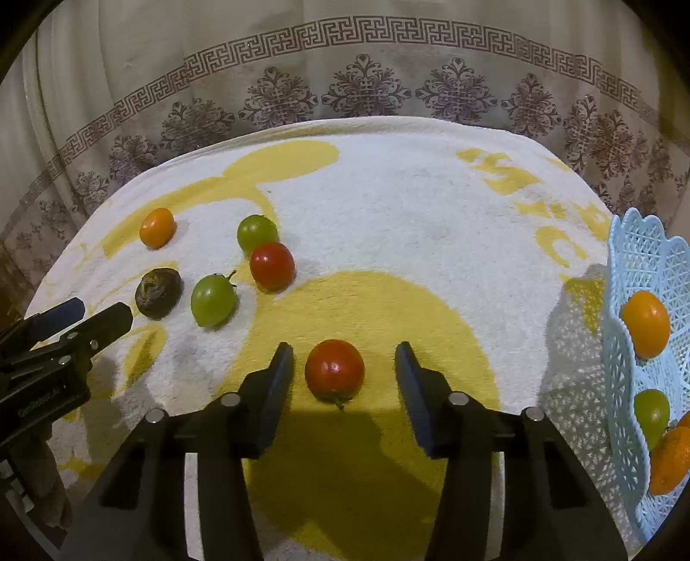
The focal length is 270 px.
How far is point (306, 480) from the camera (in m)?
0.090
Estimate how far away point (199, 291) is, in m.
0.139
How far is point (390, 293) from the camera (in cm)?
14.9
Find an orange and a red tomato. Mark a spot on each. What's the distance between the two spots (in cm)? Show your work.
Orange: at (156, 230), depth ~ 20.4 cm
Red tomato: at (271, 263), depth ~ 15.1 cm
Gap across the image ~ 14.1 cm
Depth gap = 20.4 - 15.1 = 5.3 cm
Distance = sqrt(gap across the image**2 + depth gap**2) = sqrt(14.1**2 + 5.3**2) = 15.1 cm
